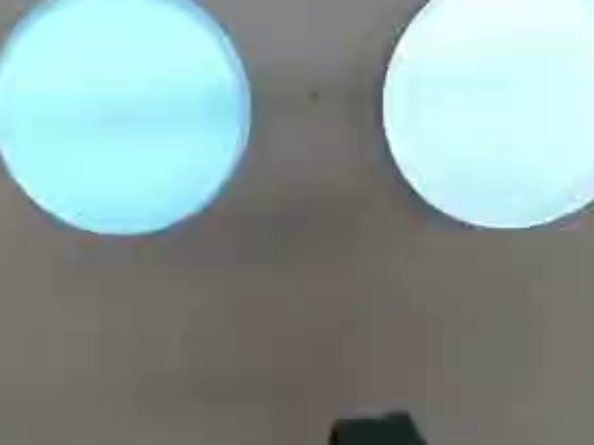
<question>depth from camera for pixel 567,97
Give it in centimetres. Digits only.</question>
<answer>59.9</answer>
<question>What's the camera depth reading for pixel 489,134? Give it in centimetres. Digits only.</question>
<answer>60.1</answer>
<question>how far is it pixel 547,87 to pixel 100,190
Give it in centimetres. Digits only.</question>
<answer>31.9</answer>
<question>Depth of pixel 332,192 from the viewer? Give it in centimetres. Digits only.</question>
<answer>60.7</answer>
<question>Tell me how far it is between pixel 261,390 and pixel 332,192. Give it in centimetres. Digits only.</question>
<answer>16.6</answer>
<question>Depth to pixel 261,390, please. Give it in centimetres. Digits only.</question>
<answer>65.2</answer>
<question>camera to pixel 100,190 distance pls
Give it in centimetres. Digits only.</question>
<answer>56.2</answer>
